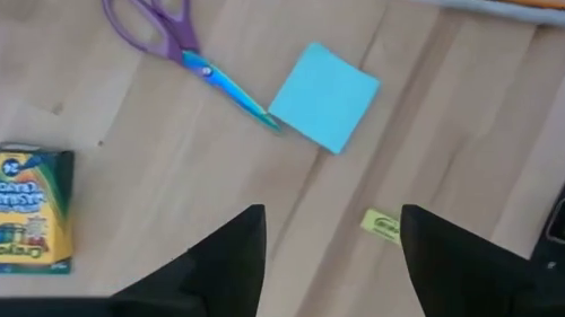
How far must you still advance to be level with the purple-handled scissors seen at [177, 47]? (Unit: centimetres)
25.1
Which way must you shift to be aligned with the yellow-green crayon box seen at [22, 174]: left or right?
left
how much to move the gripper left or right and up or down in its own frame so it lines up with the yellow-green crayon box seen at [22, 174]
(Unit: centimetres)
25.0 left, 6.2 down
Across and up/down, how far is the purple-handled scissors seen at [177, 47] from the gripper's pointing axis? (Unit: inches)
4.9 left, 1.5 up
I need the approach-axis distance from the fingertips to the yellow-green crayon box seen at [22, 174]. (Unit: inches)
7.4
